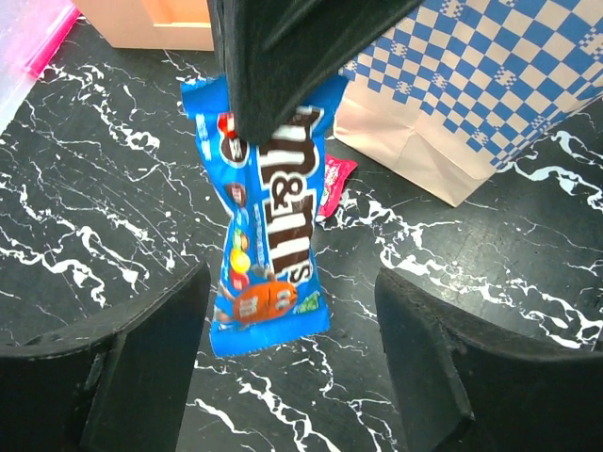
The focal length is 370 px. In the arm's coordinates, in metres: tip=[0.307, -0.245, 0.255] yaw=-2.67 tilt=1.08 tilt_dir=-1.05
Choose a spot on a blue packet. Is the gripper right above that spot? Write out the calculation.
Blue packet: at (268, 185)
Spot straight below the gripper: (293, 278)
Error right in the image ≈ -0.007 m
Error up in the image ≈ 0.034 m
Image right, in the arm's axes = (cos(yaw), sin(yaw)) = (cos(-2.67), sin(-2.67)) = (-0.891, -0.454)
Image up, in the arm's axes = (-sin(yaw), cos(yaw)) = (0.454, -0.891)
Move = error right * image right + error up * image up = -0.007 * (-0.891, -0.454) + 0.034 * (0.454, -0.891) = (0.022, -0.027) m
Goal = tip + move = (0.307, -0.245) + (0.022, -0.027) = (0.329, -0.272) m
Length of the move = sqrt(0.022^2 + (-0.027)^2) = 0.035 m
Lined up (within 0.02 m)? 0.035 >= 0.02, so no
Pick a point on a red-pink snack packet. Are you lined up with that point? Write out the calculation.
Red-pink snack packet: at (337, 169)
Spot straight below the gripper: (293, 278)
Error right in the image ≈ 0.026 m
Error up in the image ≈ 0.129 m
Image right, in the arm's axes = (cos(yaw), sin(yaw)) = (cos(-2.67), sin(-2.67)) = (-0.891, -0.454)
Image up, in the arm's axes = (-sin(yaw), cos(yaw)) = (0.454, -0.891)
Move = error right * image right + error up * image up = 0.026 * (-0.891, -0.454) + 0.129 * (0.454, -0.891) = (0.035, -0.127) m
Goal = tip + move = (0.307, -0.245) + (0.035, -0.127) = (0.342, -0.372) m
Length of the move = sqrt(0.035^2 + (-0.127)^2) = 0.132 m
Lined up (within 0.02 m)? 0.132 >= 0.02, so no
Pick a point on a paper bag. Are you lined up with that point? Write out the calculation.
Paper bag: at (469, 79)
Spot straight below the gripper: (293, 278)
Error right in the image ≈ 0.107 m
Error up in the image ≈ 0.132 m
Image right, in the arm's axes = (cos(yaw), sin(yaw)) = (cos(-2.67), sin(-2.67)) = (-0.891, -0.454)
Image up, in the arm's axes = (-sin(yaw), cos(yaw)) = (0.454, -0.891)
Move = error right * image right + error up * image up = 0.107 * (-0.891, -0.454) + 0.132 * (0.454, -0.891) = (-0.035, -0.166) m
Goal = tip + move = (0.307, -0.245) + (-0.035, -0.166) = (0.272, -0.411) m
Length of the move = sqrt((-0.035)^2 + (-0.166)^2) = 0.170 m
Lined up (within 0.02 m)? 0.170 >= 0.02, so no
